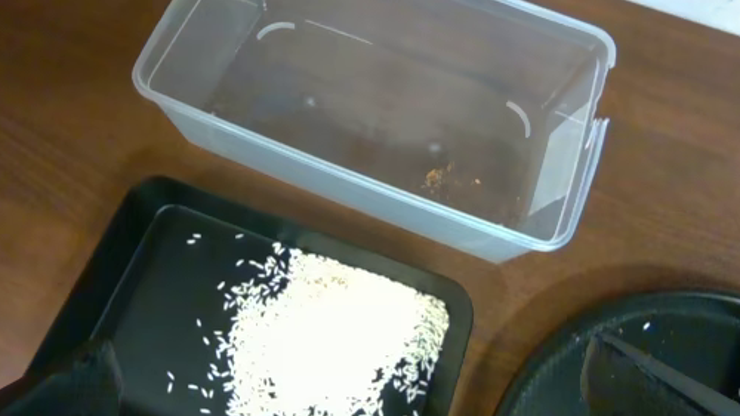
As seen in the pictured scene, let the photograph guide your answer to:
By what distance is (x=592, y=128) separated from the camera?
1.104 ft

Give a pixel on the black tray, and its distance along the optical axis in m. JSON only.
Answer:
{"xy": [147, 267], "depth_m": 0.375}

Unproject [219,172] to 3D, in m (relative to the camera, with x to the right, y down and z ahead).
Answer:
(-0.129, -0.031, 0.409)

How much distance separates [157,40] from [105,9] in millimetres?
186

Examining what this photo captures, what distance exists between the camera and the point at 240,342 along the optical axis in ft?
1.184

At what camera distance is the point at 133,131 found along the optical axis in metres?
0.417

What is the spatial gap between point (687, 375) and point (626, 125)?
0.221 m

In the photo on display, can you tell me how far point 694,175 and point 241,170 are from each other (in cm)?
40.8

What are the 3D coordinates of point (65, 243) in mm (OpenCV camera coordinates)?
(-246, 29, 380)

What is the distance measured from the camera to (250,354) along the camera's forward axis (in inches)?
14.12

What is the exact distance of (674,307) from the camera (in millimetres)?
389

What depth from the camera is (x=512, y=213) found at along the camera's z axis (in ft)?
1.361

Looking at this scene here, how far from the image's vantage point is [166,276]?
1.226ft

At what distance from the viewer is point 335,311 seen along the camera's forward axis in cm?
37.3

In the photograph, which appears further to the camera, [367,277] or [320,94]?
[320,94]

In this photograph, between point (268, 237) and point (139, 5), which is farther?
point (139, 5)

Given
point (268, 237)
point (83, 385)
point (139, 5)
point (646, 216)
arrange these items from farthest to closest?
point (139, 5) → point (646, 216) → point (268, 237) → point (83, 385)

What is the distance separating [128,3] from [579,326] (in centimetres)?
50.8
